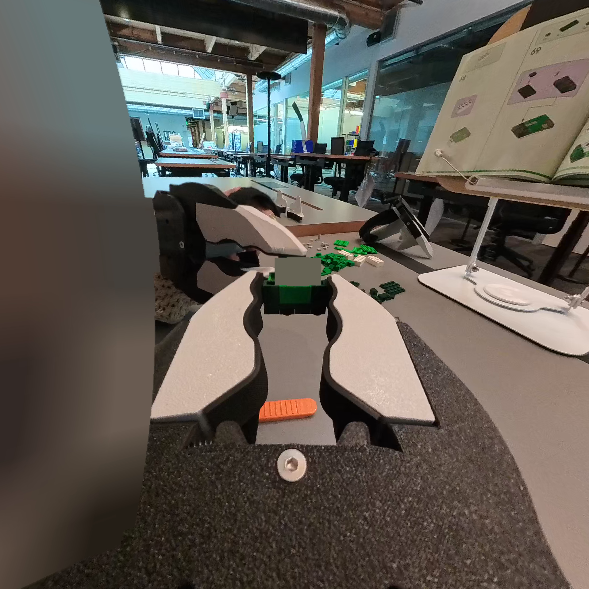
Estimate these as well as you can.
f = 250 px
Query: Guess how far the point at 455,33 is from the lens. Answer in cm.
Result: 345.9 centimeters, roughly.
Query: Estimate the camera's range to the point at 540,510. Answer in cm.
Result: Looks like 15.8 centimeters.
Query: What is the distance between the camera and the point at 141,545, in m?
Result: I'd estimate 0.040 meters.
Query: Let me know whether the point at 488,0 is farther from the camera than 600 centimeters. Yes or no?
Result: no
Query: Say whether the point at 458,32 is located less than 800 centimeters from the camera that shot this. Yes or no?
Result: yes
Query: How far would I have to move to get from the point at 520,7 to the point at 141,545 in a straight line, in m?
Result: roughly 5.012 meters
